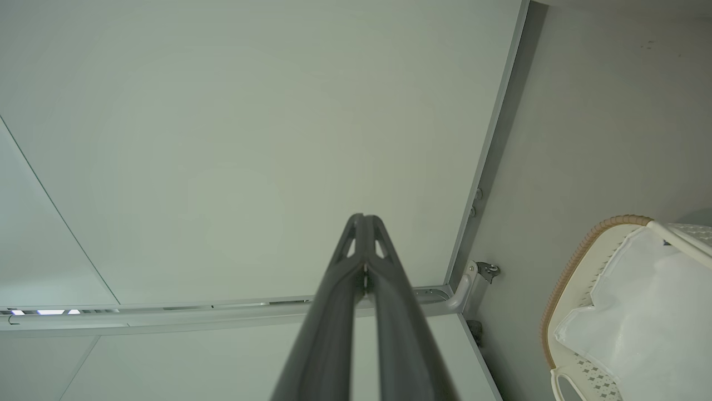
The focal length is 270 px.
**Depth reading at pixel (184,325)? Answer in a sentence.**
Its depth is about 0.835 m.

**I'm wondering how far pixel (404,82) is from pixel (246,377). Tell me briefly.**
Close to 0.858 m.

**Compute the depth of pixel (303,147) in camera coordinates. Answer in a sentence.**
It's roughly 0.693 m from the lens.

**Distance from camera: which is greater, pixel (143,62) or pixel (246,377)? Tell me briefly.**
Pixel (246,377).

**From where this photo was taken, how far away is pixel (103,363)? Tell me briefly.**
Roughly 0.721 m.

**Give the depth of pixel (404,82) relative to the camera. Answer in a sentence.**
It's 0.632 m away.

